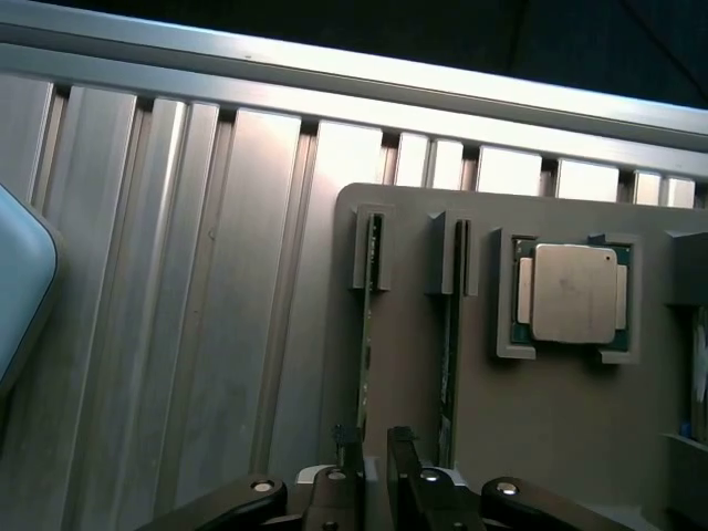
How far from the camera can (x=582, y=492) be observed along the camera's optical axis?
7.79 inches

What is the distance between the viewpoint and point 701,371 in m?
0.191

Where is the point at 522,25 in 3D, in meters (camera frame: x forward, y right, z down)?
(1.127, 0.443, -0.640)

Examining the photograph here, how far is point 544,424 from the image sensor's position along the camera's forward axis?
198mm

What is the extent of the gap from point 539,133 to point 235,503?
0.210 m

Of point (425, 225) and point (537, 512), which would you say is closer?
point (537, 512)

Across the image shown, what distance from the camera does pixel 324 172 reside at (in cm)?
21.0

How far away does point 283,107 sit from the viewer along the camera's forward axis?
0.212m

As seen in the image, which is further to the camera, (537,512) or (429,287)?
(429,287)

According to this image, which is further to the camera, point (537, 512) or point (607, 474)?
point (607, 474)

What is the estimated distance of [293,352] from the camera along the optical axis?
20.2 centimetres

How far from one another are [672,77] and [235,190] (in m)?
1.396

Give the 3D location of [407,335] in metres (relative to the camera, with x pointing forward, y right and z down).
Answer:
(0.199, 0.025, 0.030)

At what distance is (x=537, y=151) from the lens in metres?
0.216

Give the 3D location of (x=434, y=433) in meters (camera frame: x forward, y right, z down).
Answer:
(0.196, 0.037, 0.073)

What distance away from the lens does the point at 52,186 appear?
20.5 cm

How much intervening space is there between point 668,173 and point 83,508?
32.4cm

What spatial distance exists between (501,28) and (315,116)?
114.3 cm

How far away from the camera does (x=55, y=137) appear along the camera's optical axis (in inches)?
8.16

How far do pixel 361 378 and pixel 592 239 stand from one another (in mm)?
127

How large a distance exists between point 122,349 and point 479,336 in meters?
0.165
